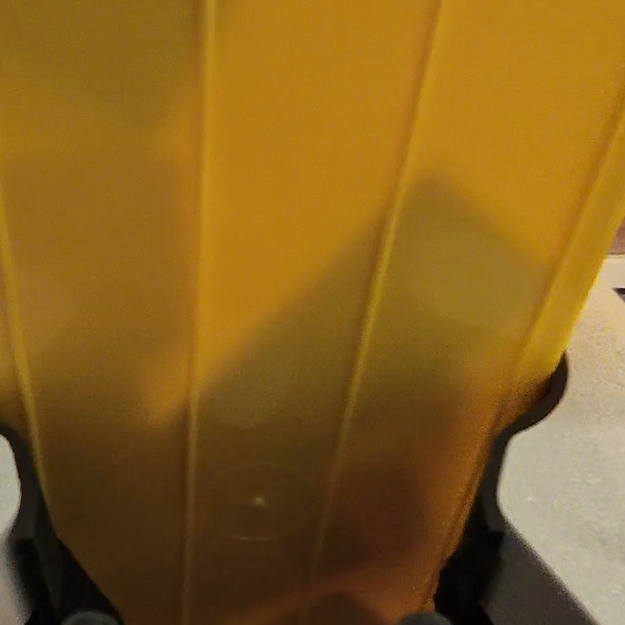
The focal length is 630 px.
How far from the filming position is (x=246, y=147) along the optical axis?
67mm

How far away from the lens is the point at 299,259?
3.00 inches

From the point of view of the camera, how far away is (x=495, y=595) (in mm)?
73

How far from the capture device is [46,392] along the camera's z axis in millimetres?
84

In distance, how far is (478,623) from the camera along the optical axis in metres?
0.098

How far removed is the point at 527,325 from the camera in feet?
0.280

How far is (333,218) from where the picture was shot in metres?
0.074

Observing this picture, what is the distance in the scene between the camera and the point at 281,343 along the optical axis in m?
0.083

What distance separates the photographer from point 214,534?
104mm
